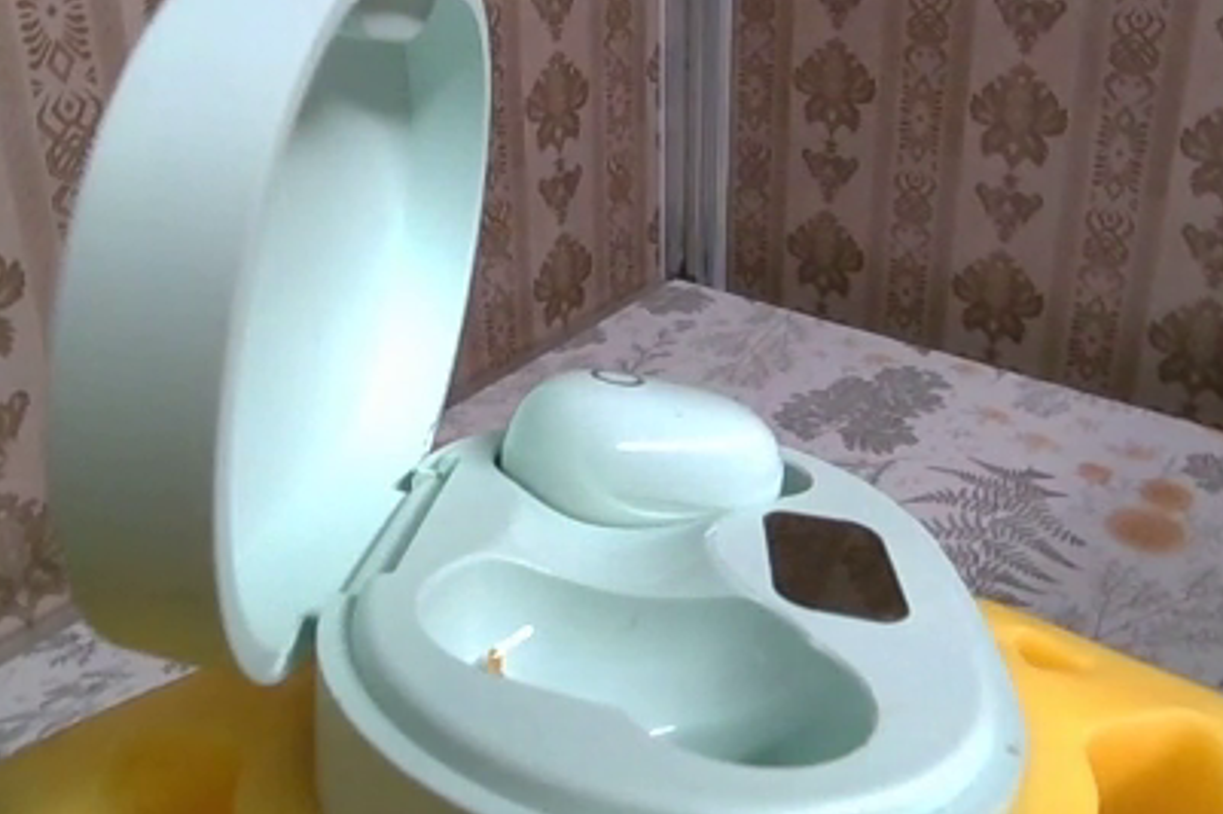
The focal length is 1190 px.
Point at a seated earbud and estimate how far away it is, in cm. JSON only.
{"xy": [605, 446], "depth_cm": 8.2}
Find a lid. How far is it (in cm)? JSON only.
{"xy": [318, 358], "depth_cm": 8.6}
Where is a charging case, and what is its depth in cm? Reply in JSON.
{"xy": [815, 730], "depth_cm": 6.3}
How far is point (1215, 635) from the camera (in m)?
0.55
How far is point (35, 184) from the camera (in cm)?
55.2
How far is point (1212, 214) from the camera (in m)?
0.75
